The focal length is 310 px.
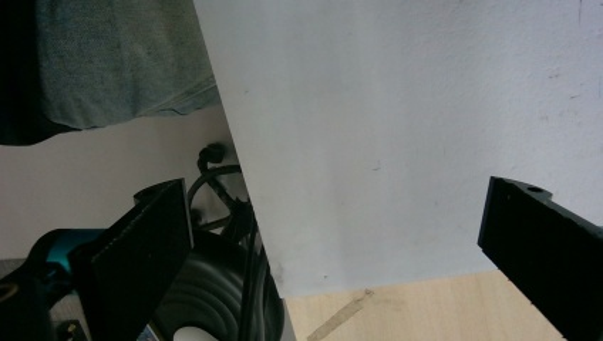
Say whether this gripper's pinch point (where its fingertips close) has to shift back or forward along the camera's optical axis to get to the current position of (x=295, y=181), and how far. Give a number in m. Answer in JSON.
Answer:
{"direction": "forward", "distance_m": 0.124}

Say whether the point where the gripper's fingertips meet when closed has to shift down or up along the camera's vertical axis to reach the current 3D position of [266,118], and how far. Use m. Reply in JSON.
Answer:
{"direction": "up", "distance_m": 0.044}

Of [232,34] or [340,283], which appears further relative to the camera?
[340,283]

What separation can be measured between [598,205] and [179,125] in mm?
894

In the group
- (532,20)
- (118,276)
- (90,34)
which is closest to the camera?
(118,276)

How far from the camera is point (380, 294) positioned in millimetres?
282

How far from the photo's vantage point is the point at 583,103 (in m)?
0.205

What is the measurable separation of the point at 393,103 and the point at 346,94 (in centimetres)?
3.3

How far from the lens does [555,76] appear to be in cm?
20.2

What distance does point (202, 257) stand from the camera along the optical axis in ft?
1.521

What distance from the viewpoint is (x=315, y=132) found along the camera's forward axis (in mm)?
224

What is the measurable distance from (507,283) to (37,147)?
4.012 feet

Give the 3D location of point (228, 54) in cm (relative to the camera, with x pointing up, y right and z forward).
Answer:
(8.0, -5.0, 21.2)

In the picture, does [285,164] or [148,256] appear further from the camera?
[285,164]

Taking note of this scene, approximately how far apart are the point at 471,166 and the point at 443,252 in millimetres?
72

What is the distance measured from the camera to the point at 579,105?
206mm

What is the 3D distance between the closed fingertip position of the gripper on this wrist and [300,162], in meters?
0.120

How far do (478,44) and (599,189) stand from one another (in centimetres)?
13.9

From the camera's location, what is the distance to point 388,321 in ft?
0.953

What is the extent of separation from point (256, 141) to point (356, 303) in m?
0.178

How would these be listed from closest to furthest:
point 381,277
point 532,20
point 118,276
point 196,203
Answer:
point 118,276
point 532,20
point 381,277
point 196,203

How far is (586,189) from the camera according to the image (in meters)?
0.222

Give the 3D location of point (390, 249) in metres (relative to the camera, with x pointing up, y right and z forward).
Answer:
(-0.063, 0.071, 0.247)

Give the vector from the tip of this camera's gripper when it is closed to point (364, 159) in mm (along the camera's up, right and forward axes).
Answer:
(14, 38, 115)

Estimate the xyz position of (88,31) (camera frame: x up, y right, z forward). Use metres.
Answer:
(0.131, -0.201, 0.290)

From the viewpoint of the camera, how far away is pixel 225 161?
2.988ft
